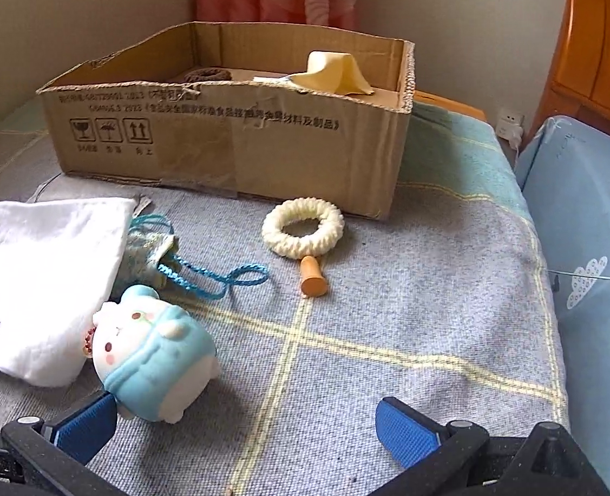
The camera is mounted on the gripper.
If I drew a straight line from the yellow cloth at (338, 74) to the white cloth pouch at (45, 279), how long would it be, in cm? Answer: I get 31.3cm.
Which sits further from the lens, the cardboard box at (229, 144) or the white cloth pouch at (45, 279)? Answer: The cardboard box is more distant.
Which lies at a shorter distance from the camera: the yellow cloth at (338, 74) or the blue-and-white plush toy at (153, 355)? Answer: Should be the blue-and-white plush toy.
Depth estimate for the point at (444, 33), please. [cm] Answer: That's 106.5cm.
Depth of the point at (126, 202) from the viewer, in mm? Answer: Roughly 178mm from the viewpoint.
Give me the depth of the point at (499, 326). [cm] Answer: I'd estimate 20.0cm.
